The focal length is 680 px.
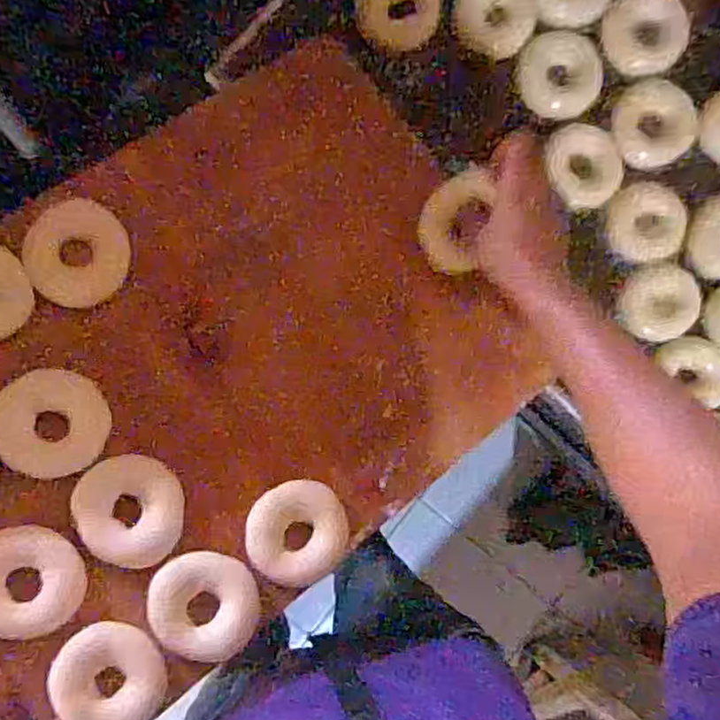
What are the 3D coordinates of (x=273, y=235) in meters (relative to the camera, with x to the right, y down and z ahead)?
(-0.087, -0.117, 0.680)

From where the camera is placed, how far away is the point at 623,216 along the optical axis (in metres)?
0.871

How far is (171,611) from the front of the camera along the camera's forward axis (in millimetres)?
536

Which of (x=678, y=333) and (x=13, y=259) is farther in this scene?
(x=678, y=333)

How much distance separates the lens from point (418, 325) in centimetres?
68.7

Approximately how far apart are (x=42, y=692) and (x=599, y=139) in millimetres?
831

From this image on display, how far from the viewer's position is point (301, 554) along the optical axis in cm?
57.9

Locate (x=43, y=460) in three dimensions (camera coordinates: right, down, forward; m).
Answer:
(-0.271, 0.087, 0.553)

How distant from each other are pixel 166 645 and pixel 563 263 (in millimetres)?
619

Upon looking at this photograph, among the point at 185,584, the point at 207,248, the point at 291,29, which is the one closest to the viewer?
the point at 185,584

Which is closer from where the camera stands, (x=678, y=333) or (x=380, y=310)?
(x=380, y=310)

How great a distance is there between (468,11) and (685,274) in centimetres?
39.6

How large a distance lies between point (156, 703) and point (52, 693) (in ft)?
0.273

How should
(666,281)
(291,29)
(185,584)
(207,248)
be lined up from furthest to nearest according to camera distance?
(666,281) > (291,29) > (207,248) > (185,584)

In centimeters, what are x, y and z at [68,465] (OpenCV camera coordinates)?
(-25.2, 9.2, 55.9)

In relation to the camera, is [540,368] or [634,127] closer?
[540,368]

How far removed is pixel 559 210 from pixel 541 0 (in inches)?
9.45

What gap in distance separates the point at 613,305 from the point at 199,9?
1.824 feet

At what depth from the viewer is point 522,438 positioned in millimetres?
651

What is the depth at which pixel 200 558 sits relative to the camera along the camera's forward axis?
553mm

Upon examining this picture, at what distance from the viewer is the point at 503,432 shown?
65.8 centimetres

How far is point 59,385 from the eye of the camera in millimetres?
568

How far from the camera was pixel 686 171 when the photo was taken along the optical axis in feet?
2.912
